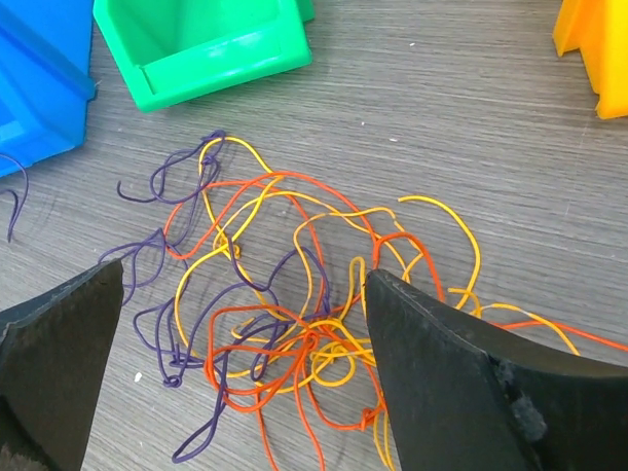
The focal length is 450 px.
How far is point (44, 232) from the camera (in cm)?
34.0
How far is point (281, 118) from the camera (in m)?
0.287
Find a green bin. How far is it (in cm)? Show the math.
Pixel: (227, 39)
Edge pixels: (108, 44), (307, 44)
Size in the image = 307 − 108 = 199 px
True size ≈ 12.4 cm
Depth = focal length × true size / size in the image = 450 × 12.4 / 199 = 28.0 cm
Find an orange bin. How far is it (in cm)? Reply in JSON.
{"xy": [621, 12], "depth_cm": 16.8}
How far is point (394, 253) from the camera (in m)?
0.231
